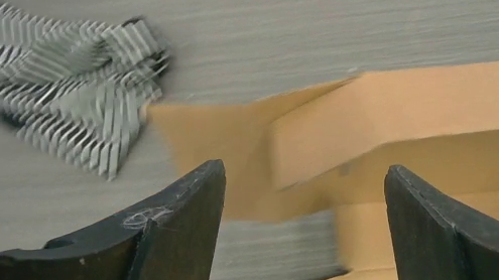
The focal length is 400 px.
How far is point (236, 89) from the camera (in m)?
0.444
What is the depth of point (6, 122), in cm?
43.2
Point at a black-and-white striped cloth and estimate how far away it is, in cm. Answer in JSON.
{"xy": [72, 85], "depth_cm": 43.1}
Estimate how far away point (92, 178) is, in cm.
41.0
